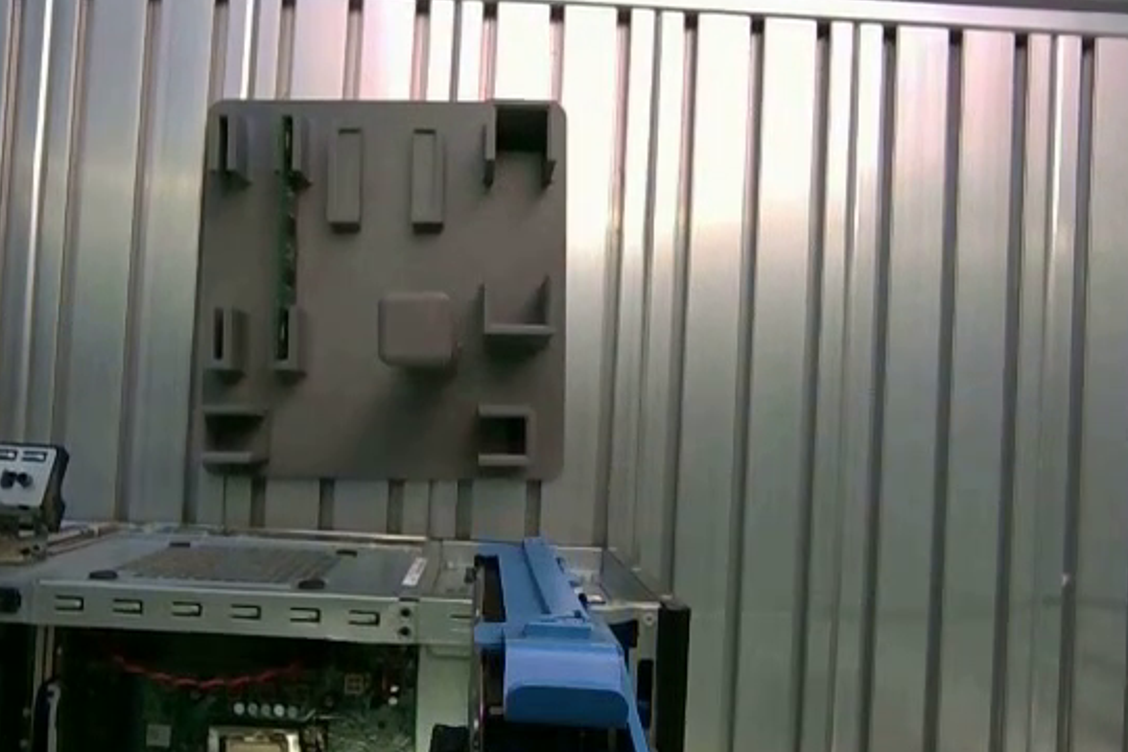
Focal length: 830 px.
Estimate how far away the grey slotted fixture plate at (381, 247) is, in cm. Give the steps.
True span ≈ 21.4 cm
Edge pixels: (380, 477), (382, 103)
Span in the image = sqrt((382 - 380)^2 + (477 - 103)^2) = 374 px
Distance from the camera = focal length * true span / span in the image = 830 * 21.4 / 374 = 47.5 cm
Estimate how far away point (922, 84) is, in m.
0.489
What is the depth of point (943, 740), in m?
0.478
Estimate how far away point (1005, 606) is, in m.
0.481
